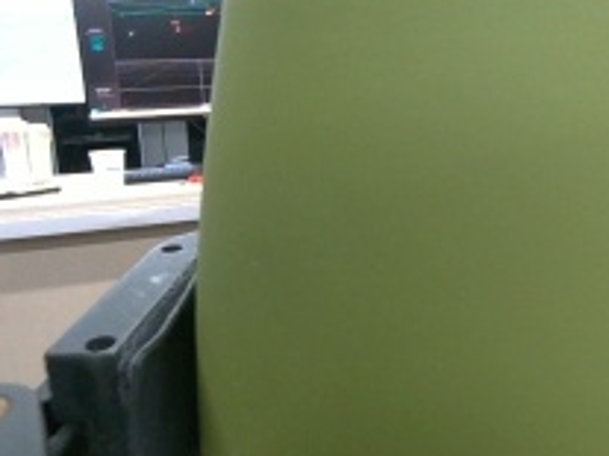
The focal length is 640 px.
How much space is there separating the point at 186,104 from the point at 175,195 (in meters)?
0.437

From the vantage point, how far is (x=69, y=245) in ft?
4.732

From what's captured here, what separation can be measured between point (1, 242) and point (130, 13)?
0.704 metres

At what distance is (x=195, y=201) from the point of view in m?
1.465

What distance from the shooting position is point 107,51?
69.16 inches

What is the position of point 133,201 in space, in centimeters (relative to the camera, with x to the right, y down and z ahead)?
(-36.1, -5.8, 145.5)

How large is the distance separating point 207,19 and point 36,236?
2.472ft

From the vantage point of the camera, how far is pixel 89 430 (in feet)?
0.239

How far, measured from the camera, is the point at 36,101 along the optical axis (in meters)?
3.998

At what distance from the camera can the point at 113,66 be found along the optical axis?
5.798 ft

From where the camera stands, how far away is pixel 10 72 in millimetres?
3978

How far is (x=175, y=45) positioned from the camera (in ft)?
5.871

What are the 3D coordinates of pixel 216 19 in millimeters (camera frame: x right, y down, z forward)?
(-234, -574, 1800)

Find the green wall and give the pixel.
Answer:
(475,230)
